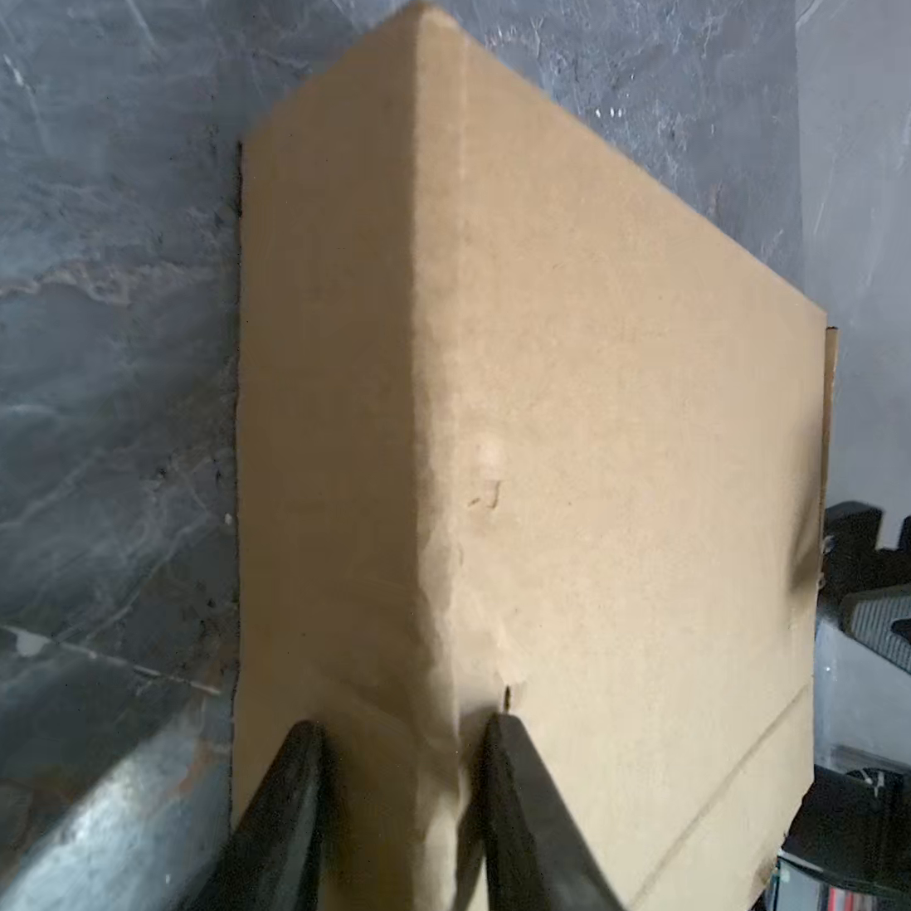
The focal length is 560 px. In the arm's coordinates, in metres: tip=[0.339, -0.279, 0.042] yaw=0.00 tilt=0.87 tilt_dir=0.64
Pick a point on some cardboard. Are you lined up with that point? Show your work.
Cardboard: pixel (534, 373)
Where the gripper would land if it went straight down: (283, 693)
Offset right in the image ≈ 0.022 m
Offset up in the image ≈ 0.061 m
Image right, in the arm's axes = (cos(yaw), sin(yaw)) = (cos(0.00), sin(0.00)) = (1.000, 0.000)
Image up, in the arm's axes = (-sin(yaw), cos(yaw)) = (0.000, 1.000)
Move = offset right × image right + offset up × image up = 0.022 × (1.000, 0.000) + 0.061 × (0.000, 1.000) = (0.022, 0.061) m
New position = tip + move = (0.339, -0.279) + (0.022, 0.061) = (0.361, -0.218) m
Length of the move = √(0.022² + 0.061²) = 0.065 m
Lined up (within 0.02 m)? 0.065 ≥ 0.02, so no
